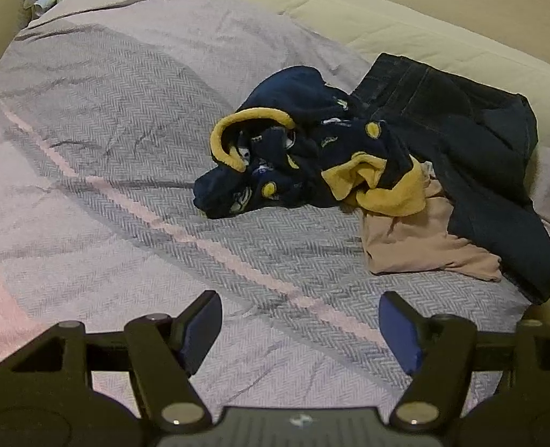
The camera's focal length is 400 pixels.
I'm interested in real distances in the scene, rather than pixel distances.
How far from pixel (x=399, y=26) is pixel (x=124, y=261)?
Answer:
79.5 cm
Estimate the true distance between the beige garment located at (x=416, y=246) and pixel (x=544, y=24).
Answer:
69.0 cm
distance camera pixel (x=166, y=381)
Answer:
7.3 cm
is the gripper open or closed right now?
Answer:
the gripper is open.
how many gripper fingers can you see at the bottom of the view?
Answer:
there are two gripper fingers.
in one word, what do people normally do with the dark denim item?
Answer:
wear
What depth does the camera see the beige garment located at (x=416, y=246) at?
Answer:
62.3 cm
